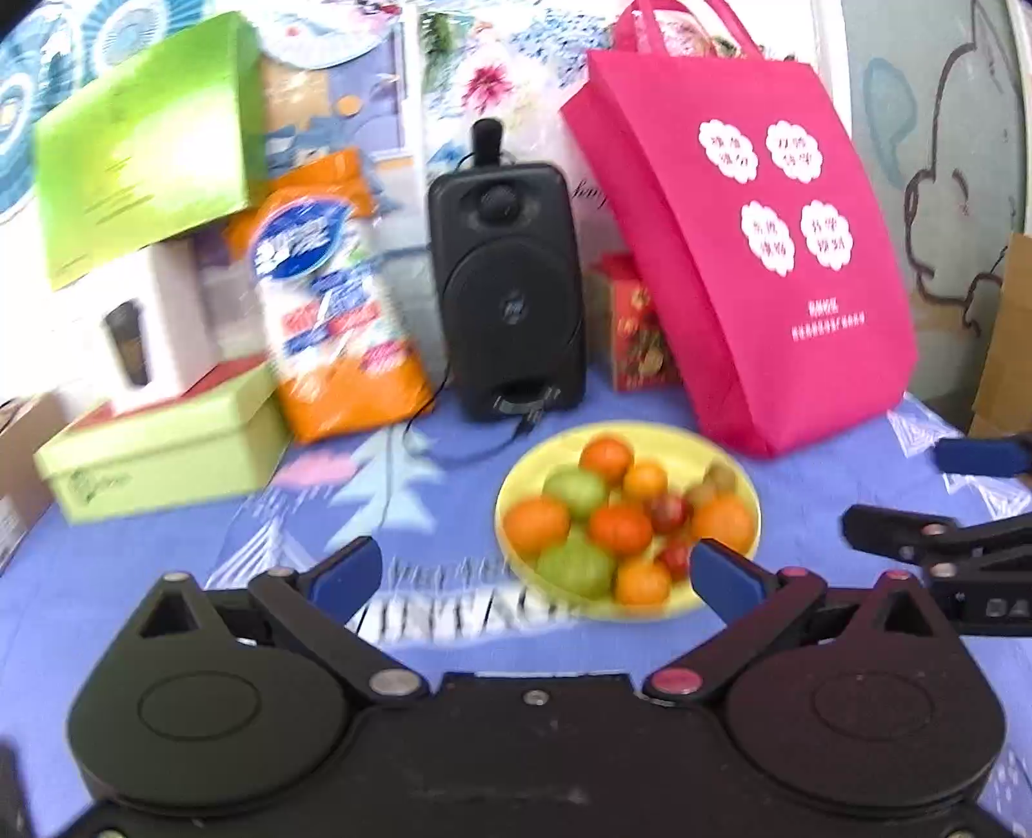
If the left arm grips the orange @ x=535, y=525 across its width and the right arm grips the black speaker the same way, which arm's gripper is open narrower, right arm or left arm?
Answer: left arm
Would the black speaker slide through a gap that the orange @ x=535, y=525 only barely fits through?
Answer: no
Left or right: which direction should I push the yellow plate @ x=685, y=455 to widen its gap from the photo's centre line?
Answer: right
